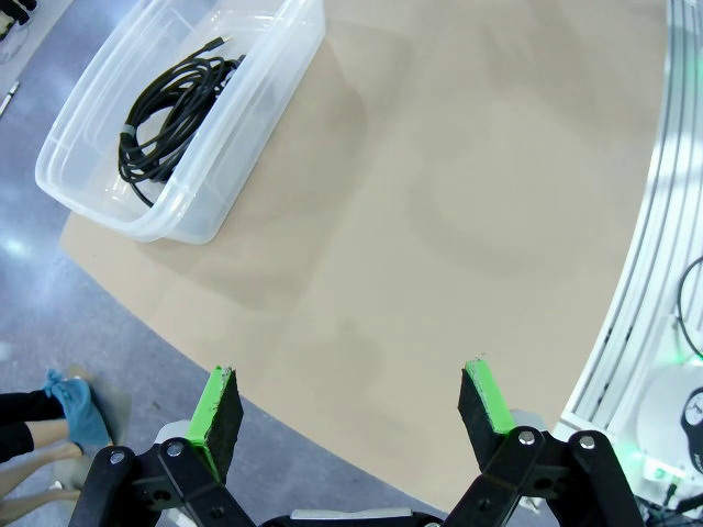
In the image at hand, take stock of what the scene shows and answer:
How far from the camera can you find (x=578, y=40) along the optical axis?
36.5 centimetres

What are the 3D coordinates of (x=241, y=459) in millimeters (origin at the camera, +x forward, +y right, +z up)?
(1193, -364, -630)

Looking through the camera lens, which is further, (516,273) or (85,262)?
(85,262)

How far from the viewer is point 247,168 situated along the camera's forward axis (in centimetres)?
37.4

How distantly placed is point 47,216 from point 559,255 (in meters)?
2.160

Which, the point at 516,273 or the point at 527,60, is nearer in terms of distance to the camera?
the point at 516,273

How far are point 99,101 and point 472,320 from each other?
1.463 feet

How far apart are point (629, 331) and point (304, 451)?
1024 millimetres

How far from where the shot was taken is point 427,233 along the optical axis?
351 mm

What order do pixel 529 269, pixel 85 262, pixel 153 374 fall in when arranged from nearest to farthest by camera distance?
pixel 529 269
pixel 85 262
pixel 153 374

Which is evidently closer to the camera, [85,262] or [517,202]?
[517,202]

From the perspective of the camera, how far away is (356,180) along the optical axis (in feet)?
1.217

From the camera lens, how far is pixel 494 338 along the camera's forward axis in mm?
324

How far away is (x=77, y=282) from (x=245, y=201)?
1557 millimetres

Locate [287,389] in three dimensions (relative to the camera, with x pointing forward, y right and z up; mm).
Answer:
(344, -56, -106)

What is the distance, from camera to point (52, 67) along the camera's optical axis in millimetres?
1893

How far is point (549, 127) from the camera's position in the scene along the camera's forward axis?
1.151 ft

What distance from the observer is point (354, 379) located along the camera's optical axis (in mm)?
337

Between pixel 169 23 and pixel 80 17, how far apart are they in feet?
9.208

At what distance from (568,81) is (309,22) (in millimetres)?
284

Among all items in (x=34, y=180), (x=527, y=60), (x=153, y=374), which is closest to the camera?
(x=527, y=60)

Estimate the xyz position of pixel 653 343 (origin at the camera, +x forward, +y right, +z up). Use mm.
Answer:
(421, 409, -98)

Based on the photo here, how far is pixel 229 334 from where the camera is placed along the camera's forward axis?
0.362m
